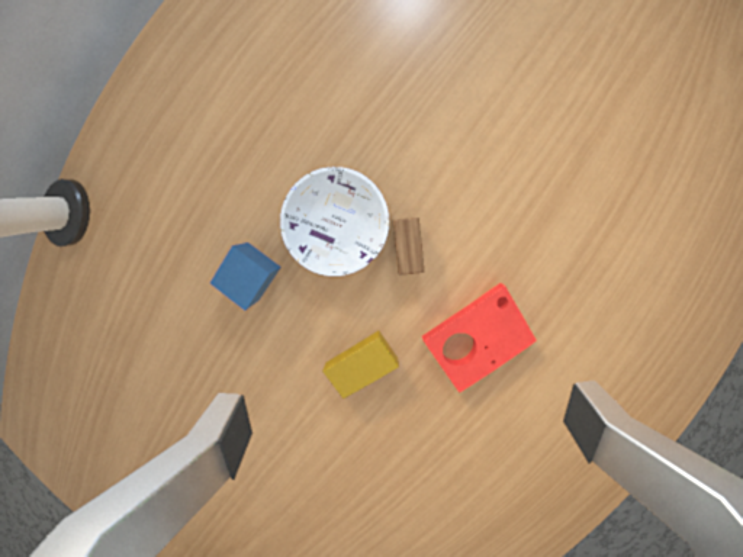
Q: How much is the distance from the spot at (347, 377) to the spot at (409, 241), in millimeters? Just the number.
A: 155
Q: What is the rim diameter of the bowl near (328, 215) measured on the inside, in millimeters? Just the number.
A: 98
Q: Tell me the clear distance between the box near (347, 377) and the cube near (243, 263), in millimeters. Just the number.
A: 100
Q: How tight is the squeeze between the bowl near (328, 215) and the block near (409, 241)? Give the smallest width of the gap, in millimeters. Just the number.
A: 5
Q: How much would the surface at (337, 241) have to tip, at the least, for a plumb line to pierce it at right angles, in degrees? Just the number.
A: 2
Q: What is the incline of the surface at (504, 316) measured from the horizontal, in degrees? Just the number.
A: 0
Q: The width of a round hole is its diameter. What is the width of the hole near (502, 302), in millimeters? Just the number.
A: 13
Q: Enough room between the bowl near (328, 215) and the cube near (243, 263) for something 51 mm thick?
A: No
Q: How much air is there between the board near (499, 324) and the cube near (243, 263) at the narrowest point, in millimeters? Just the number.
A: 168
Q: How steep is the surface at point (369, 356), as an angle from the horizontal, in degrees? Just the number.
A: 1
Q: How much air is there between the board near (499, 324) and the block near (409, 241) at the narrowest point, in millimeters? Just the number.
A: 62
